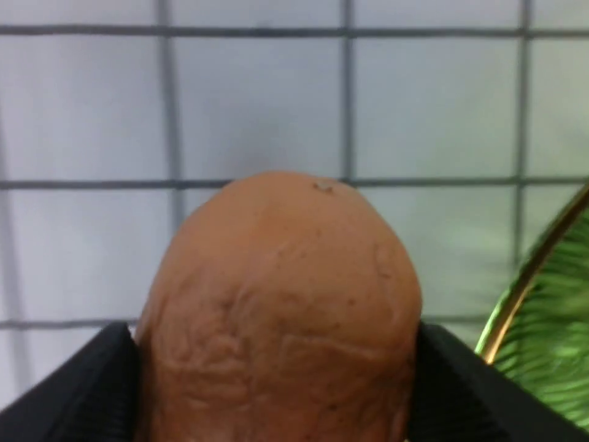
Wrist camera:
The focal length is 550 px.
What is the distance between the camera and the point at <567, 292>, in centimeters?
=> About 16.3 cm
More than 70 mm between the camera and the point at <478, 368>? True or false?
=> True
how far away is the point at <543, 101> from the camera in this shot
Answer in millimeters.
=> About 164 mm
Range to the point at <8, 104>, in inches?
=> About 5.9 in
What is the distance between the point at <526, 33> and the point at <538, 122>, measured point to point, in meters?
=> About 0.025 m
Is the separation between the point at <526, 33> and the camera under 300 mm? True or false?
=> True
